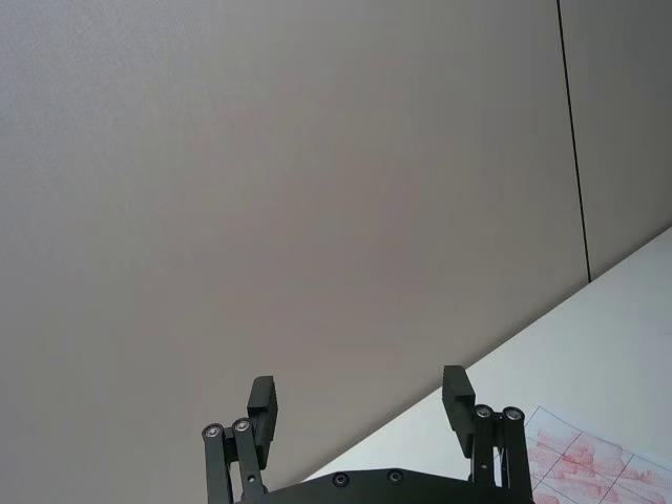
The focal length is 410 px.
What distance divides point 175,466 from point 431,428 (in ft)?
0.713

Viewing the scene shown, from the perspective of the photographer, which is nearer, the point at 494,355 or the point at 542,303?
the point at 494,355

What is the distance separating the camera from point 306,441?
0.392 metres

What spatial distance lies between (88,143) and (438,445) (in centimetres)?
35.2

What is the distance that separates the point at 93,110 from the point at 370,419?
1.202ft

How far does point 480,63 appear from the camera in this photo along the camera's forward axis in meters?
0.421

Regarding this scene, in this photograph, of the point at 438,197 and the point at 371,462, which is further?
the point at 438,197

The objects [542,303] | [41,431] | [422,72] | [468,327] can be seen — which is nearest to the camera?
[41,431]

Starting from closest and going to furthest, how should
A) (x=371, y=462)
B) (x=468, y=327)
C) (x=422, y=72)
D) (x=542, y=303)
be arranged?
(x=371, y=462)
(x=422, y=72)
(x=468, y=327)
(x=542, y=303)

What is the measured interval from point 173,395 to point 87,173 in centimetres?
17.9

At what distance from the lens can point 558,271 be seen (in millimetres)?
556

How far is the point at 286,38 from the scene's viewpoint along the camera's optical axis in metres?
0.325

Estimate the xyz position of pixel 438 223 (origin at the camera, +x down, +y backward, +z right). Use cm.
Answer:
(-3.2, -42.9, 10.7)

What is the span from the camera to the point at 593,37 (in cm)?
50.4

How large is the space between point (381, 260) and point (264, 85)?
188 millimetres

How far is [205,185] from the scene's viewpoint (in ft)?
1.036

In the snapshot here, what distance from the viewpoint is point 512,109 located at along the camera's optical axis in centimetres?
45.5

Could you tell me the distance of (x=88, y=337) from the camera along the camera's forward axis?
0.980 ft

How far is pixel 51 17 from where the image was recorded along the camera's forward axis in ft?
0.855

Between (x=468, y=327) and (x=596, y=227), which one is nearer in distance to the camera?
(x=468, y=327)

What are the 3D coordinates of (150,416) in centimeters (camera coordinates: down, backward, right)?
(12.8, -32.2, -14.5)

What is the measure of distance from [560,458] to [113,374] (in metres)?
0.343

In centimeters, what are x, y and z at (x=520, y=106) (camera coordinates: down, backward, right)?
(-16.5, -46.0, 20.8)
